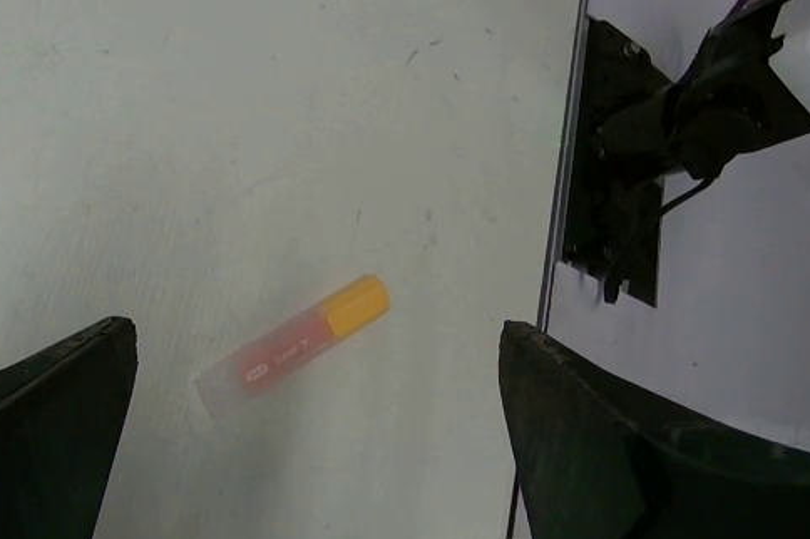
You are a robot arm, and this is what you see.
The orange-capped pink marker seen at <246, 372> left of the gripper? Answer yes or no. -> yes
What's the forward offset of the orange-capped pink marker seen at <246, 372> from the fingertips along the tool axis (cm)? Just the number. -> 8.2
